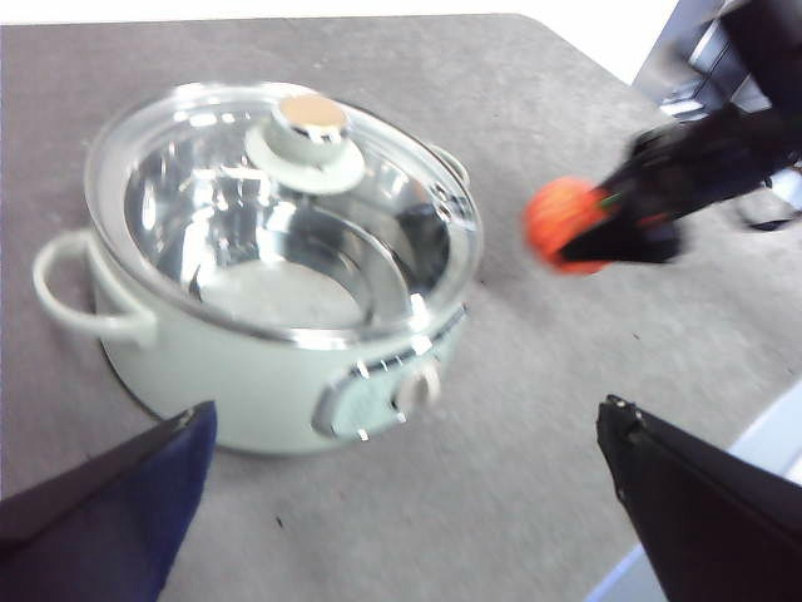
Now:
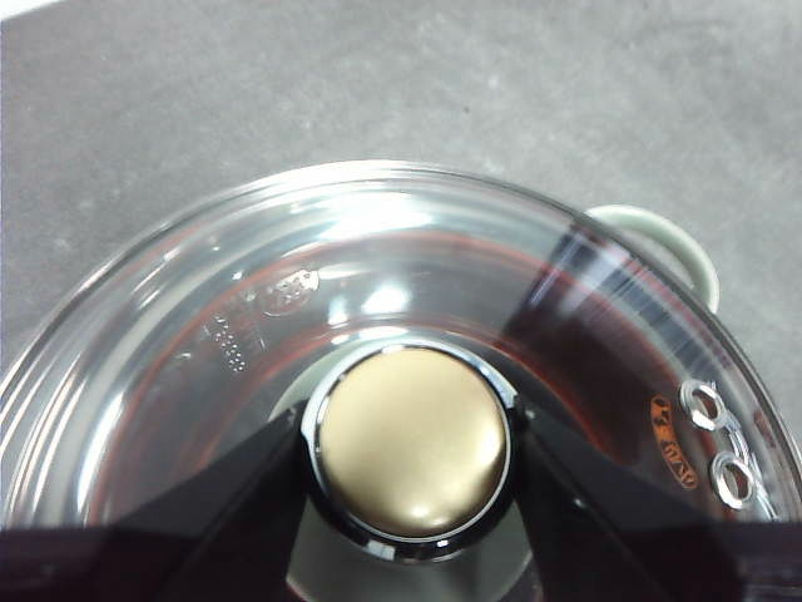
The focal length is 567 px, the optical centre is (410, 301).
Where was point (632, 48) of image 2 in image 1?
[482, 133]
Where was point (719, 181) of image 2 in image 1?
[520, 207]
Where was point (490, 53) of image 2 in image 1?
[391, 114]
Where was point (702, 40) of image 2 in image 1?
[527, 140]
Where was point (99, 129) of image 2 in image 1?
[118, 91]
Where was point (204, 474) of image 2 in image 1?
on the gripper
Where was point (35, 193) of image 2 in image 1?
[65, 114]
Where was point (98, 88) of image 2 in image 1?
[121, 70]
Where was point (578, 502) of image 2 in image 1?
on the gripper
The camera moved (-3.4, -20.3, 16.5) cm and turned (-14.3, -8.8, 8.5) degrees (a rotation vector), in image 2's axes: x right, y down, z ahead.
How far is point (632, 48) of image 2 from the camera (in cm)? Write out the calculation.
In image 1: (482, 133)
Lens distortion: small
Without the rotation = (482, 133) rotated by (14.3, 8.8, -8.5) degrees = (546, -63)
Shift in y = -63 - 48 = -111 px
Pixels from centre = -63 - 301 = -364 px
Depth = (focal length * move down - pixels from centre * move ahead) / shift = (567 * (-20.3) - (-364) * 16.5) / (-111) = (-11510.1 - (-6006)) / (-111) = -5504.1 / (-111) = 49.6 cm
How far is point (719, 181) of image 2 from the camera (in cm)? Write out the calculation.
In image 1: (520, 207)
Lens distortion: small
Without the rotation = (520, 207) rotated by (14.3, 8.8, -8.5) degrees = (599, 19)
Shift in y = 19 - 181 = -162 px
Pixels from centre = 19 - 301 = -282 px
Depth = (focal length * move down - pixels from centre * move ahead) / shift = (567 * (-20.3) - (-282) * 16.5) / (-162) = (-11510.1 - (-4653)) / (-162) = -6857.1 / (-162) = 42.3 cm
